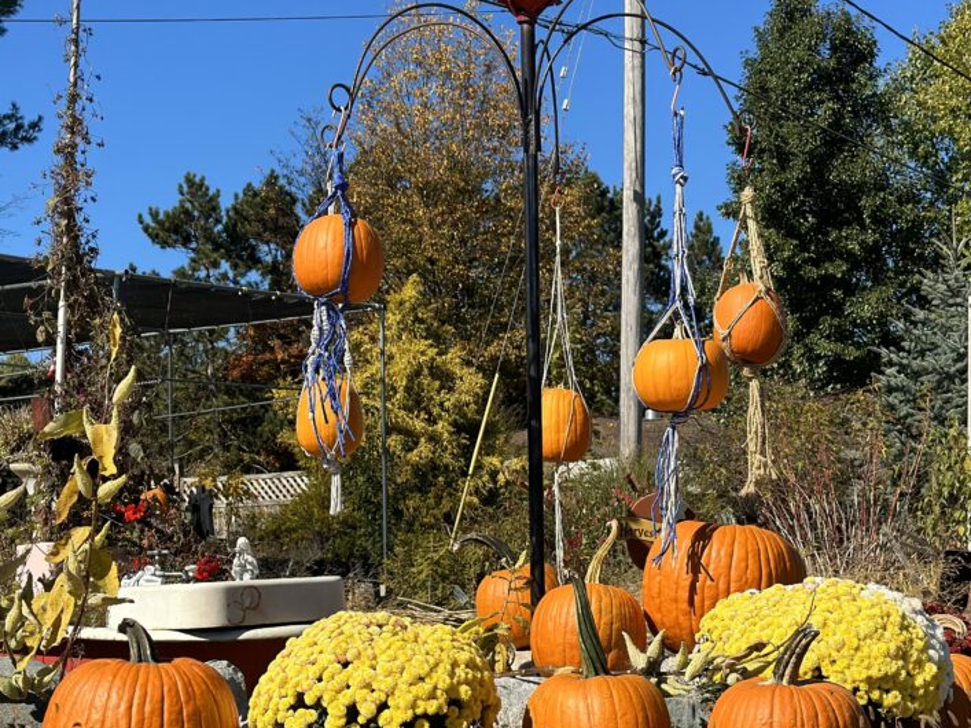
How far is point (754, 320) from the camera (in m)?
5.543
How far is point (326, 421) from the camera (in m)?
5.570
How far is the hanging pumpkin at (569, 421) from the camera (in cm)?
663.7
